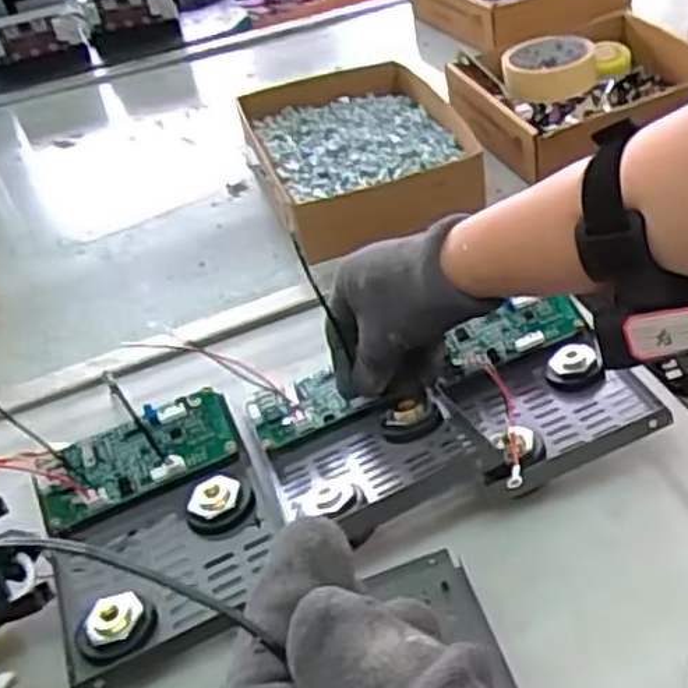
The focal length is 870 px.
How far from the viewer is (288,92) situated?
33.74 inches

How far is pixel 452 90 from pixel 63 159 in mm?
405

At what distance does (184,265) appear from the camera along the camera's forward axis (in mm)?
743

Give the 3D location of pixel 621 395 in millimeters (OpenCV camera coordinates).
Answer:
(170, 31, 510)

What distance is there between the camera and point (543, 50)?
0.864 meters

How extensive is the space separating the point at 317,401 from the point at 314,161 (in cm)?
27.9

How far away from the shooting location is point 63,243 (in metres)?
0.816

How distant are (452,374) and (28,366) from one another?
0.315 meters

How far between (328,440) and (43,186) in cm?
51.8

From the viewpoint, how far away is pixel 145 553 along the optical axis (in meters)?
0.501

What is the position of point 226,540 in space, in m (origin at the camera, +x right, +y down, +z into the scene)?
(-0.062, 0.108, 0.497)

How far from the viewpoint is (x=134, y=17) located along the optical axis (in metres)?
1.141

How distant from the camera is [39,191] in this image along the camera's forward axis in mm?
913

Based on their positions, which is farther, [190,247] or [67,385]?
[190,247]

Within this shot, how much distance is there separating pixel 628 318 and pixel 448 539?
0.166 metres

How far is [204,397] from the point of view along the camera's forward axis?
0.549 meters

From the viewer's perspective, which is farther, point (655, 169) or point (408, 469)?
point (408, 469)

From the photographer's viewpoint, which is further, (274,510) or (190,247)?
(190,247)

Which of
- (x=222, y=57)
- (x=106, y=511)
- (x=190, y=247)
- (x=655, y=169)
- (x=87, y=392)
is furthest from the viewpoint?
(x=222, y=57)

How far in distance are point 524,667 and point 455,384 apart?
0.640 ft

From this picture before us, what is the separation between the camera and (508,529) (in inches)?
19.21

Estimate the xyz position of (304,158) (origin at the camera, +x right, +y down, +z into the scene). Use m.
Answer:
(-0.031, -0.164, 0.773)

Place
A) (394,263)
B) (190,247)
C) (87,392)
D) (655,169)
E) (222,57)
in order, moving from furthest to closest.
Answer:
(222,57) → (190,247) → (87,392) → (394,263) → (655,169)
